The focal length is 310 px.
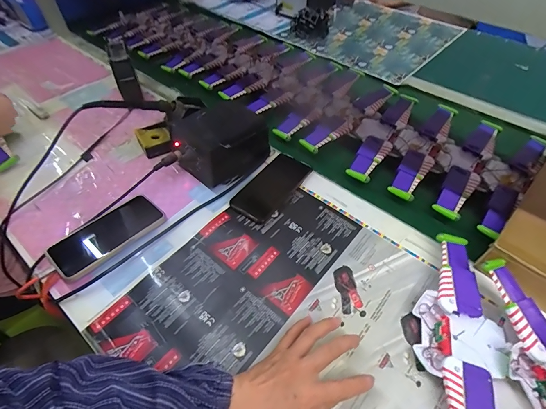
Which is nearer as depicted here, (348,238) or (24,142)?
(348,238)

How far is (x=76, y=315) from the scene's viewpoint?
422mm

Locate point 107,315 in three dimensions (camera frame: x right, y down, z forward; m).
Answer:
(-0.224, 0.150, 0.425)

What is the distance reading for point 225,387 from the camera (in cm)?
33.4

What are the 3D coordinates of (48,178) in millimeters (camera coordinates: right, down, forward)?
(-401, -46, 561)

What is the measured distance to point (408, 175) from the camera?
555 mm

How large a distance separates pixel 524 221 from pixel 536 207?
5.2 centimetres

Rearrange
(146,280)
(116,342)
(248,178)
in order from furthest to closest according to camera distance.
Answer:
(248,178), (146,280), (116,342)

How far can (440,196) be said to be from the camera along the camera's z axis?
0.53 metres

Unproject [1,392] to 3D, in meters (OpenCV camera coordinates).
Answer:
(-0.230, 0.160, 0.266)

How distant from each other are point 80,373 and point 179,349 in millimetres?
110

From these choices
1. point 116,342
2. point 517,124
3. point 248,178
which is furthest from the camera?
point 517,124

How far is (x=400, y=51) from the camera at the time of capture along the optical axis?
895 millimetres

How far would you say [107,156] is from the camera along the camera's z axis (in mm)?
599

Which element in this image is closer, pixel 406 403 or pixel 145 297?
pixel 406 403

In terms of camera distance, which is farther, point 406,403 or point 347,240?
point 347,240

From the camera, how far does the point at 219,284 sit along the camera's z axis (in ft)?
1.49

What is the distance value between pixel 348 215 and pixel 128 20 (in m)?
0.92

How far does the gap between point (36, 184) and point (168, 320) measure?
1.157ft

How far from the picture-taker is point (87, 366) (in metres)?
0.33

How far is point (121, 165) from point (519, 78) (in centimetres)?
98.4

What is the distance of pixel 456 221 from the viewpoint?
50.3cm

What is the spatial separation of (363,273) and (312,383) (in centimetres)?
18.2
